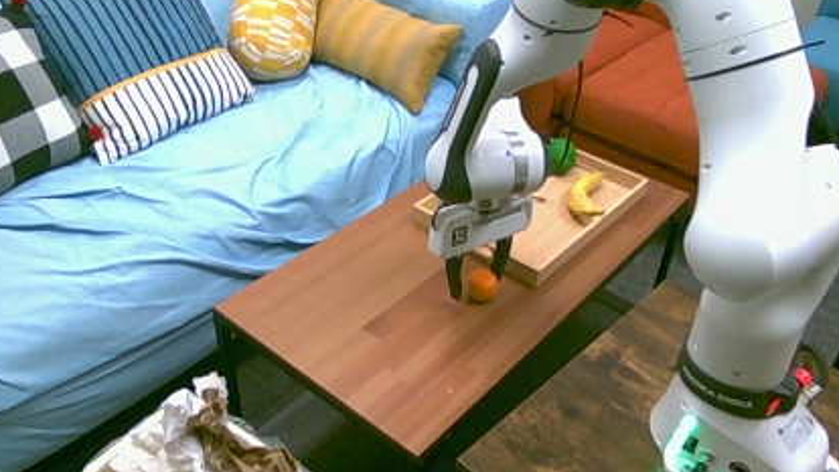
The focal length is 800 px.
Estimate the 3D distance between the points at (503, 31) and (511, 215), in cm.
39.3
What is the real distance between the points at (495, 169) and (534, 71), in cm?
16.4
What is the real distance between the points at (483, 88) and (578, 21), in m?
0.143
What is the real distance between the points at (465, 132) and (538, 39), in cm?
15.9
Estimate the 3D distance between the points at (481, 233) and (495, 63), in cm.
36.7
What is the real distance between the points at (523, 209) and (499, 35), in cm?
39.5
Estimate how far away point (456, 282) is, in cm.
131.4
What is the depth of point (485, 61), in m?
1.011
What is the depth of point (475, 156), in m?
1.086
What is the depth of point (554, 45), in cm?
96.9
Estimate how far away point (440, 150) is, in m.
1.115
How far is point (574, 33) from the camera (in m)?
0.958
